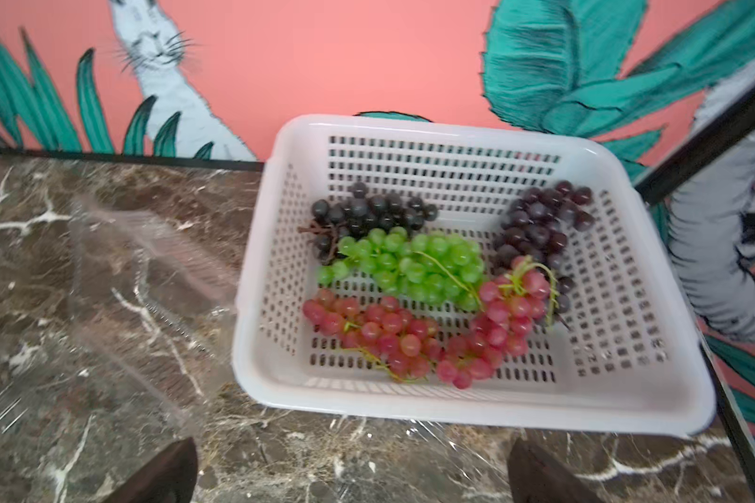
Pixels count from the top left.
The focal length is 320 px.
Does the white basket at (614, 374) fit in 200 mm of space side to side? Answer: no
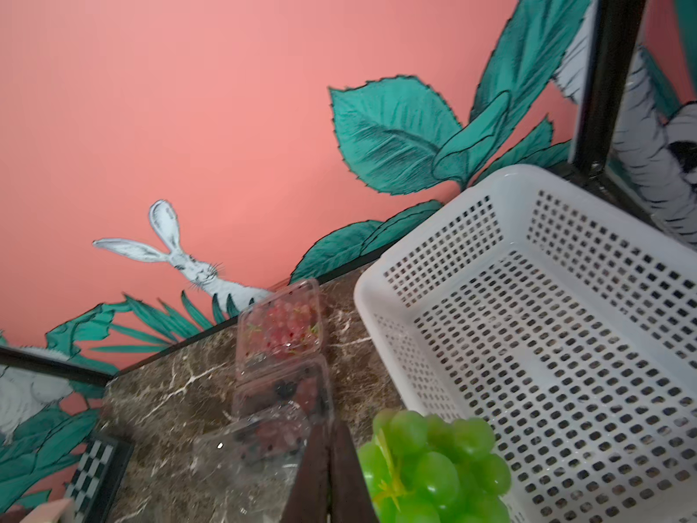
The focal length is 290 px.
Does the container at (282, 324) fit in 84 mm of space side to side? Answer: no
